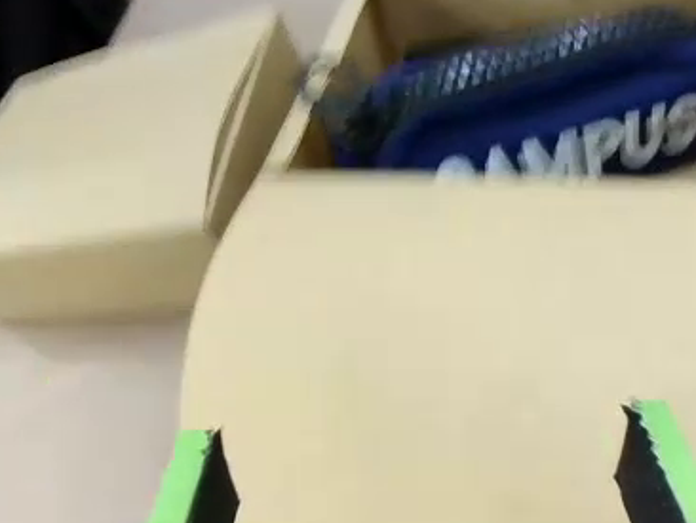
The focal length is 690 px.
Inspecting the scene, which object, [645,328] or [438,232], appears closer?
[645,328]

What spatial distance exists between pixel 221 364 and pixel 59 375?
0.637 feet

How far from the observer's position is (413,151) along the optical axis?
1.133 feet

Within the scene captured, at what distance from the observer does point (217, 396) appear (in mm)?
278

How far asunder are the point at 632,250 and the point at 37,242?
0.308 metres

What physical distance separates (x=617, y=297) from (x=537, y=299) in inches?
1.17

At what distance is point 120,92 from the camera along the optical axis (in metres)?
0.422

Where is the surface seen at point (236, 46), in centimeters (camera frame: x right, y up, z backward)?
(-6.9, 13.2, -40.8)

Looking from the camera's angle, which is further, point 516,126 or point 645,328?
point 516,126

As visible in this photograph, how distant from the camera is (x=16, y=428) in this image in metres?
0.409

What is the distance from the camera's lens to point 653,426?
11.4 centimetres

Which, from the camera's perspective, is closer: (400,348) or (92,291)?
(400,348)

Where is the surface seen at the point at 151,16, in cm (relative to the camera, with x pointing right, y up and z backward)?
(-20.6, 25.2, -66.5)

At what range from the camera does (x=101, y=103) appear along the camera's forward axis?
0.421 m

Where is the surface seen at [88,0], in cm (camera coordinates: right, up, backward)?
(-28.2, 27.9, -67.3)

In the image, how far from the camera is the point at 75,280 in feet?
1.284

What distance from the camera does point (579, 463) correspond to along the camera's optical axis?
0.687 feet

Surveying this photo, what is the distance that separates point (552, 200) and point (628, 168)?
4.15 inches

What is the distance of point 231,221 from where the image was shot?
0.356 m

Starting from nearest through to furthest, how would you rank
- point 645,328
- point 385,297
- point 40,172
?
1. point 645,328
2. point 385,297
3. point 40,172

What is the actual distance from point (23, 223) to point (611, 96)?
13.16 inches

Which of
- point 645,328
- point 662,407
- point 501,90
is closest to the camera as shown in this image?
point 662,407

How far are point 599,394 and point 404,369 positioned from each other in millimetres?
73
